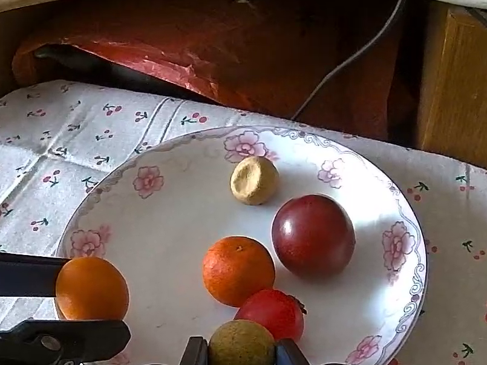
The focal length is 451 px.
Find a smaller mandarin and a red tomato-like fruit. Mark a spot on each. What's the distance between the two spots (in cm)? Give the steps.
Smaller mandarin: pixel (238, 269), depth ≈ 20.5 cm
Red tomato-like fruit: pixel (273, 312), depth ≈ 18.9 cm
Gap in the image plane ≈ 2.2 cm
Depth gap = 20.5 - 18.9 = 1.6 cm
Straight-line distance = √(gap in the image plane² + depth gap²) = √(2.2² + 1.6²) = 2.7 cm
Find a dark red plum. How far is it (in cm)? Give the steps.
Pixel: (312, 235)
Edges: (300, 197), (326, 278)
Size in pixels = √((326 - 300)² + (278 - 197)²) = 85 px
Real size ≈ 4.1 cm
Depth = focal length · real size / size in pixels = 451 · 4.1 / 85 = 21.8 cm
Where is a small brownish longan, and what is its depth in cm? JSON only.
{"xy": [242, 355], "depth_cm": 14.3}
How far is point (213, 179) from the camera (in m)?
0.273
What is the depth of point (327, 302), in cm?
21.7
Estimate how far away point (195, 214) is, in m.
0.262
